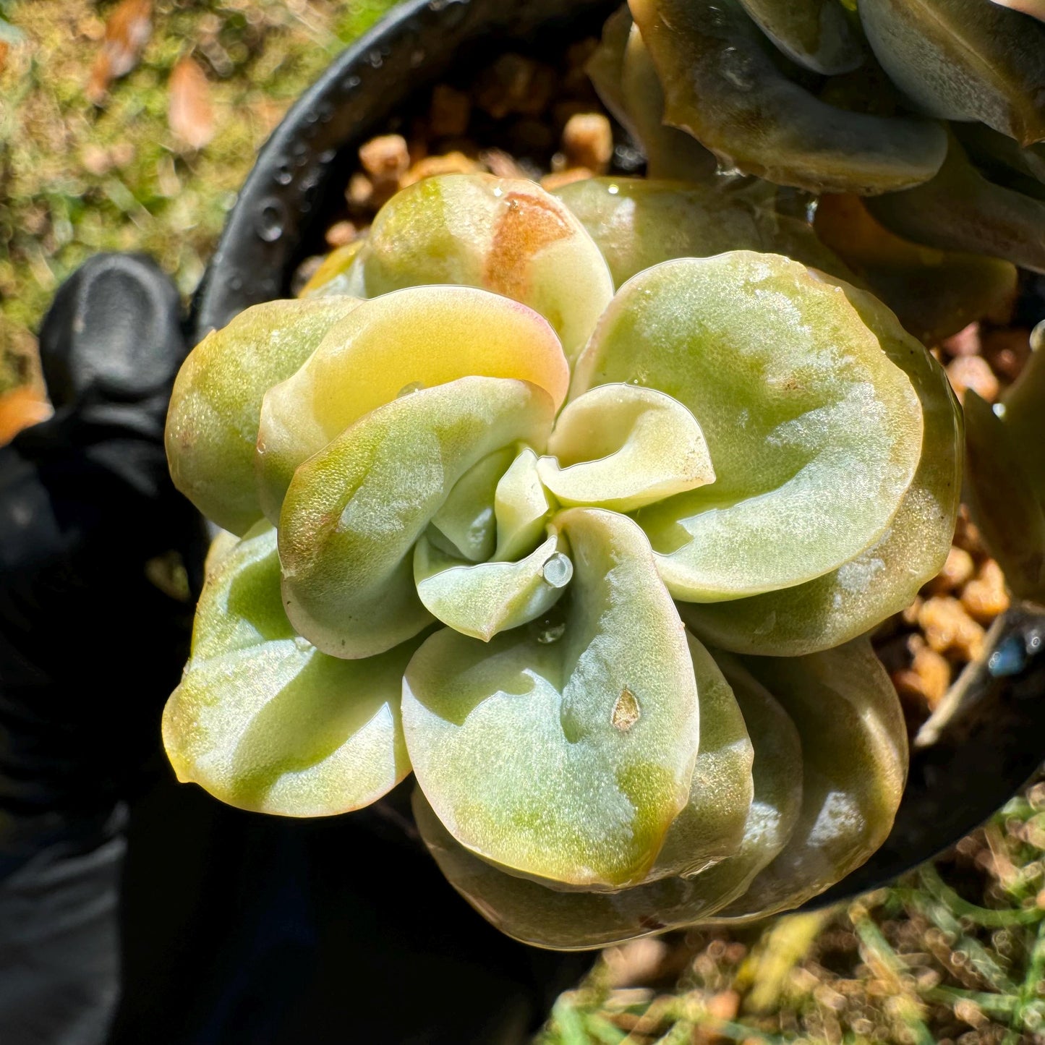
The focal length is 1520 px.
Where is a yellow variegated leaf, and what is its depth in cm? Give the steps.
Position in the image: (401, 368)
Opposite edges: (260, 427), (534, 312)
Size in the image = √((534 − 260)² + (427 − 312)²) = 297 px
Physical size ≈ 3.9 cm
Distance = focal length × physical size ÷ size in the image = 1520 × 3.9 ÷ 297 = 20.0 cm
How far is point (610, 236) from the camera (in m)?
0.228
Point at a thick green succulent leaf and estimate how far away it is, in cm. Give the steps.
Position in the image: (649, 897)
Opposite edges: (486, 916), (800, 791)
Size in the image = √((800 − 486)² + (916 − 791)²) = 338 px
Physical size ≈ 4.8 cm
Distance = focal length × physical size ÷ size in the image = 1520 × 4.8 ÷ 338 = 21.6 cm
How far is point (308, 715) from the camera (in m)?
0.211
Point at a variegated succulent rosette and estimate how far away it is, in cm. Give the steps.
Position in the image: (565, 552)
Opposite edges: (169, 432), (871, 652)
Size in the image = √((871 − 169)² + (652 − 432)²) = 736 px
Physical size ≈ 9.9 cm
Distance = focal length × physical size ÷ size in the image = 1520 × 9.9 ÷ 736 = 20.4 cm
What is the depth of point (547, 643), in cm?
21.4
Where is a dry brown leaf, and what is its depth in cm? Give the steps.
Position in the image: (190, 105)
Opposite edges: (184, 56), (195, 147)
Size in the image = √((195 − 184)² + (147 − 56)²) = 92 px
Physical size ≈ 2.6 cm
Distance = focal length × physical size ÷ size in the image = 1520 × 2.6 ÷ 92 = 43.0 cm
